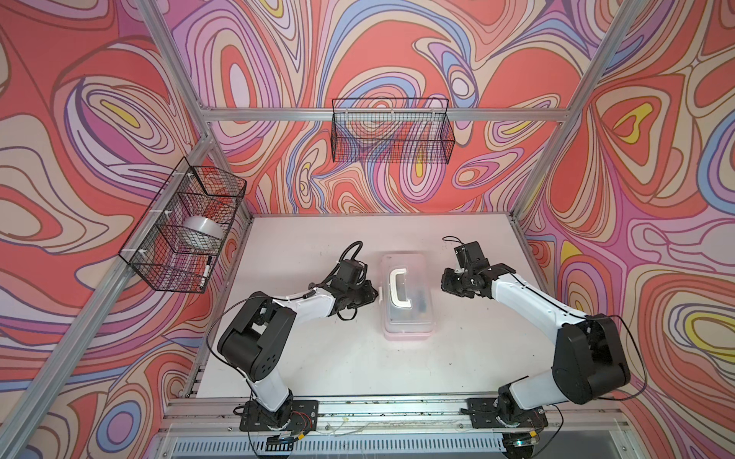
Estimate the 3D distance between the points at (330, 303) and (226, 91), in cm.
74.8
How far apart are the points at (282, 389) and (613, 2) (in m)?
1.269
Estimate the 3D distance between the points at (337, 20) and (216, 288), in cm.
94.0
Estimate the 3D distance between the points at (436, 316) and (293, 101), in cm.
84.6
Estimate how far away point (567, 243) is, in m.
0.947
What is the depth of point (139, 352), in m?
0.683
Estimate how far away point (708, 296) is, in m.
0.555
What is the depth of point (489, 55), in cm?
82.8
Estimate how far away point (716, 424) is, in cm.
54.4
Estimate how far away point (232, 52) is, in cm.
80.7
